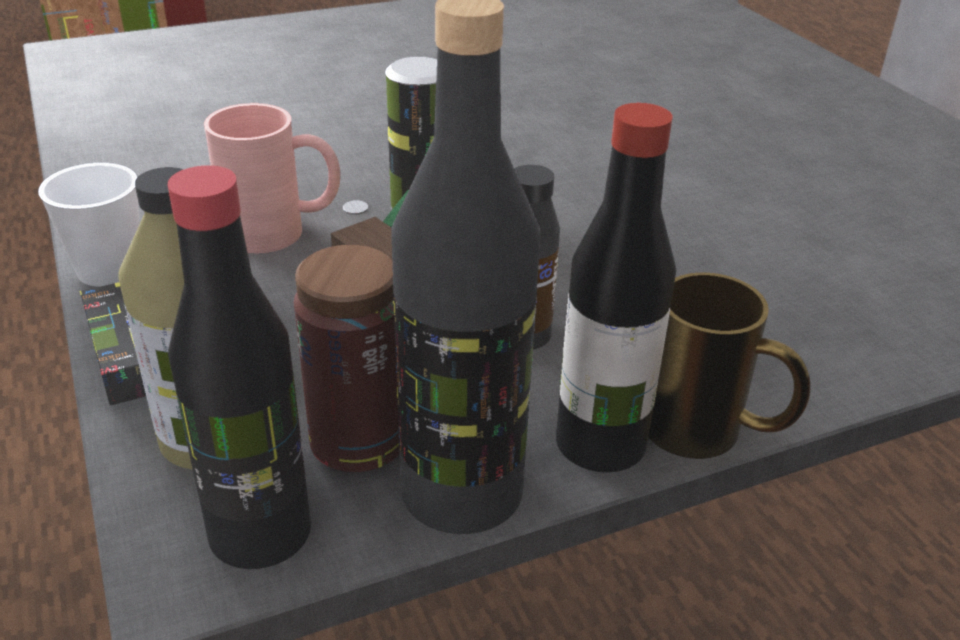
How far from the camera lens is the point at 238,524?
1.733 feet

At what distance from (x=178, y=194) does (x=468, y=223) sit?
13.1 centimetres

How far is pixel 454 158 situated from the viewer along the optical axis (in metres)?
0.45

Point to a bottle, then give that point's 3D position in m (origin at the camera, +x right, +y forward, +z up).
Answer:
(619, 303), at (0.078, 0.541, 0.009)

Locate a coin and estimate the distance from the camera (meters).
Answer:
(355, 207), 0.878 meters

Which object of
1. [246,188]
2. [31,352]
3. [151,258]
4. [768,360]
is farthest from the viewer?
[31,352]

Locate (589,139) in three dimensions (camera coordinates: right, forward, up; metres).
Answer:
(0.113, 1.005, 0.187)

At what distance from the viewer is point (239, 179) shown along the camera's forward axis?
0.78 metres

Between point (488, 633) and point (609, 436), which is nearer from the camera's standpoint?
point (609, 436)

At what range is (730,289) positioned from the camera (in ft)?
2.04

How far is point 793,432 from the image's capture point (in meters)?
0.65

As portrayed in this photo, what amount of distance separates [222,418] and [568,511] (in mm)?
222

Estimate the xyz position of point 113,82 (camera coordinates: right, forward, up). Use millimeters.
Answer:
(-413, 1096, 268)

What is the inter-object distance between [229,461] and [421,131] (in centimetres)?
39.4

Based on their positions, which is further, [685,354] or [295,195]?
[295,195]

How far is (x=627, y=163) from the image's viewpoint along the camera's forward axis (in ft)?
1.67

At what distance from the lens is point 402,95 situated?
2.601ft

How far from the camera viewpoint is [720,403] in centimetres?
60.3

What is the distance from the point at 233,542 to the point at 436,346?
164mm
